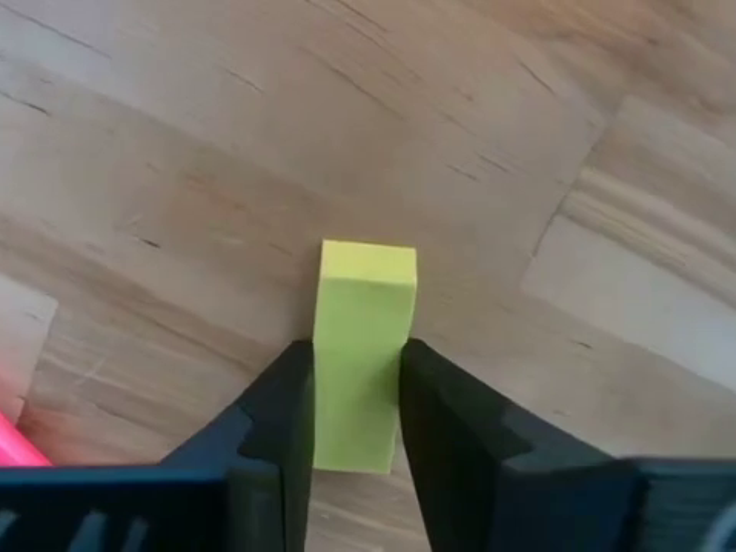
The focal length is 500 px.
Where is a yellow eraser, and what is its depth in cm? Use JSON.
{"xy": [368, 285], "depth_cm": 9.3}
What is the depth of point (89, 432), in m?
0.109
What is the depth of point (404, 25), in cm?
9.0
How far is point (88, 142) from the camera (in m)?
0.095
